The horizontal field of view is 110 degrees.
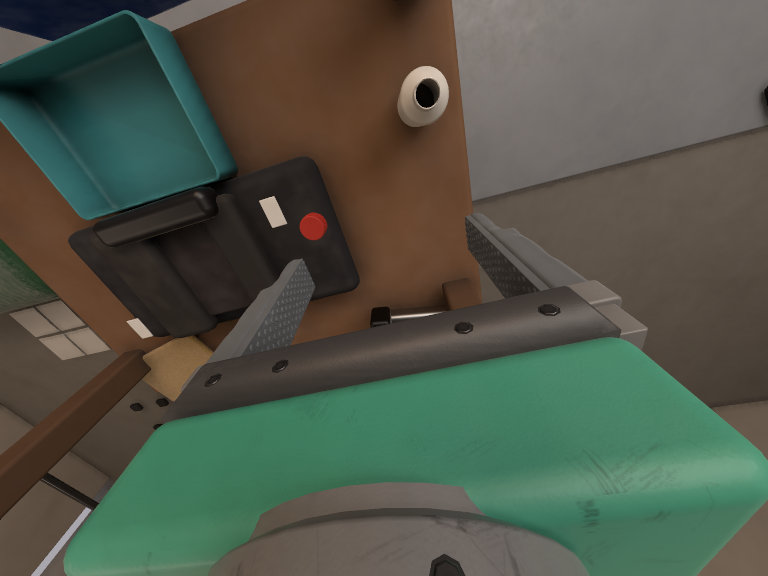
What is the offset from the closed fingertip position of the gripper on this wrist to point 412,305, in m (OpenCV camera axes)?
(0.047, 0.053, 0.272)

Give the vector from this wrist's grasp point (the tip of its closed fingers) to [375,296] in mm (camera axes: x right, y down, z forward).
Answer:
(-15, 37, 264)

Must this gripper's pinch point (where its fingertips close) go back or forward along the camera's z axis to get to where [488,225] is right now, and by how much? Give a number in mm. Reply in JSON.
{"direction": "back", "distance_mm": 37}

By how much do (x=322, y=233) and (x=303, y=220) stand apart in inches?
0.95

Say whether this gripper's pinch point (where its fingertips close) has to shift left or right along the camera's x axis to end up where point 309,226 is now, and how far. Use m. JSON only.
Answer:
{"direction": "left", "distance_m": 0.083}

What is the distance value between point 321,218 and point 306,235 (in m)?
0.025

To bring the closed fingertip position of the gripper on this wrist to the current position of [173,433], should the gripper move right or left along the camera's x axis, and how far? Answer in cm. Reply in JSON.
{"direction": "left", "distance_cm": 4.9}

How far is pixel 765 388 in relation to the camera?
162.2cm

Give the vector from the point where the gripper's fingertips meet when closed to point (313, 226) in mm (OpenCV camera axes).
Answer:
(-79, -45, 113)

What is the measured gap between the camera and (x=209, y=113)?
12.42 inches

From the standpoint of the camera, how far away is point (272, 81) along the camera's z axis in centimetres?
30.7

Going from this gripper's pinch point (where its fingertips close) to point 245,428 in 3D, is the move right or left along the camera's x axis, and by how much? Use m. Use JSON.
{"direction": "left", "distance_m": 0.031}

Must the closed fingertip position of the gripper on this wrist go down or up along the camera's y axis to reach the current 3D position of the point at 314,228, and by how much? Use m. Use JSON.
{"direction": "up", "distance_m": 0.043}

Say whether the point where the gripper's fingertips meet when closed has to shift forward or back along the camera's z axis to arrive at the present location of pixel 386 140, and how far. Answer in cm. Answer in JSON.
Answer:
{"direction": "forward", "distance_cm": 15.0}

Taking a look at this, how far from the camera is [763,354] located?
148.9cm

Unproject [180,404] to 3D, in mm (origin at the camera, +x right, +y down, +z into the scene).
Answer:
(-54, 31, 72)

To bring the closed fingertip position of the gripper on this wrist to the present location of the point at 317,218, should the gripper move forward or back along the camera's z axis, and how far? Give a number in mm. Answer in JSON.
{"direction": "forward", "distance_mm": 109}

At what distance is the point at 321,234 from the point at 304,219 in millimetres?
24

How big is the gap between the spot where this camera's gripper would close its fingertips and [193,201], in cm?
25.5

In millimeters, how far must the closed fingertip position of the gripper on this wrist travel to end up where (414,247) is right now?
227
